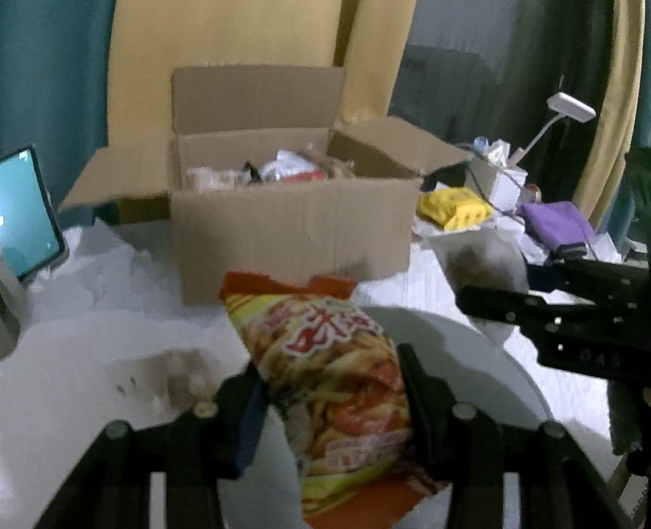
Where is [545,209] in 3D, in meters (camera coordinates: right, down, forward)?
(0.457, -0.118, 0.527)

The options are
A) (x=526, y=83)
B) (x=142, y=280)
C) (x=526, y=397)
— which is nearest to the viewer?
(x=526, y=397)

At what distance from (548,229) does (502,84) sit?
58.5 cm

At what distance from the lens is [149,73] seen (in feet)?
1.02

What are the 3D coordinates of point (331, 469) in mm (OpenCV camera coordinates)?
(2, 57, 74)

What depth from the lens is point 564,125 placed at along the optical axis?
786 millimetres

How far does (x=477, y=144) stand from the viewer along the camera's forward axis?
546 millimetres

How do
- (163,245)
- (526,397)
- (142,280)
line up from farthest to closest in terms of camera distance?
1. (163,245)
2. (142,280)
3. (526,397)

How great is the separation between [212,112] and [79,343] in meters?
0.35

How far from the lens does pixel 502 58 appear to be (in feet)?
2.21

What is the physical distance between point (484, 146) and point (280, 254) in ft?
1.59

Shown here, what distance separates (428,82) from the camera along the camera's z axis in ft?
2.49

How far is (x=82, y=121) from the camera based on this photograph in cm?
32.4

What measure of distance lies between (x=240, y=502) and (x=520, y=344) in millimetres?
335

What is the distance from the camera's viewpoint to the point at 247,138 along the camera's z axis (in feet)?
1.49

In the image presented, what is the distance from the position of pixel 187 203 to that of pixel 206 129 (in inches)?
9.50

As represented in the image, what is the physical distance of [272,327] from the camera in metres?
0.10

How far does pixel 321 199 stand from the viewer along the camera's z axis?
0.29 m

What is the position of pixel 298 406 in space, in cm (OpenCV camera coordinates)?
(-0.8, 4.2, 8.6)

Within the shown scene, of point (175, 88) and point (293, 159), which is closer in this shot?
point (175, 88)

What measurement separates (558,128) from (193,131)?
1147mm

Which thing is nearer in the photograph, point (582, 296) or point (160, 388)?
point (582, 296)

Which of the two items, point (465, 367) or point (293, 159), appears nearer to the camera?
point (465, 367)
